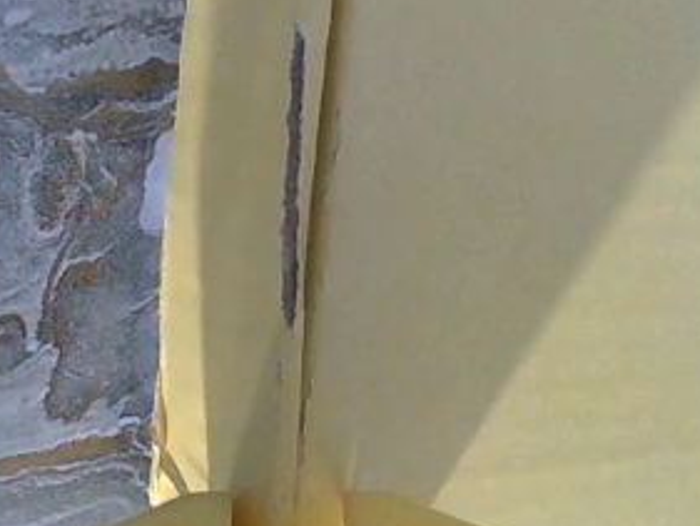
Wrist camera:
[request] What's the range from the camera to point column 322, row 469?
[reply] 3.7 in
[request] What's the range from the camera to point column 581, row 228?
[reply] 4.0 in
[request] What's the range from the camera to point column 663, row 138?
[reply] 4.1 in
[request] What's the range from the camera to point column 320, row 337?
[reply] 3.5 in
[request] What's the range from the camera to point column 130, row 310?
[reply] 4.5 in
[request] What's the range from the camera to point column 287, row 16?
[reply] 3.3 in
